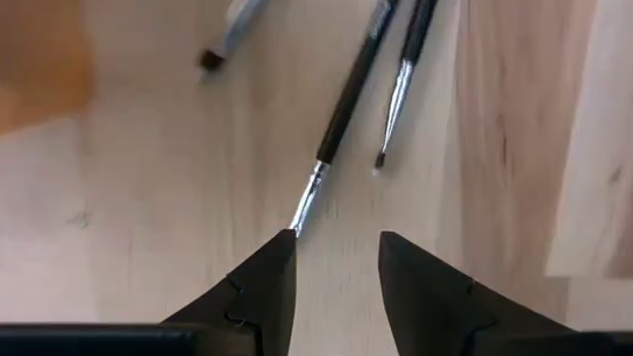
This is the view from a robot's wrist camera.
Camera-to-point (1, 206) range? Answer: Somewhere near 13.9 centimetres.
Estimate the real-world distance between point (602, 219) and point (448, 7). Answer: Roughly 9.8 centimetres in a straight line.
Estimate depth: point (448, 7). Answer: Roughly 12.8 centimetres.
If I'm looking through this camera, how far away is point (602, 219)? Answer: It's about 14.4 centimetres away.
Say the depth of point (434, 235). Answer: Approximately 14.4 centimetres.
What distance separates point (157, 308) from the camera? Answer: It's roughly 14.8 centimetres from the lens.
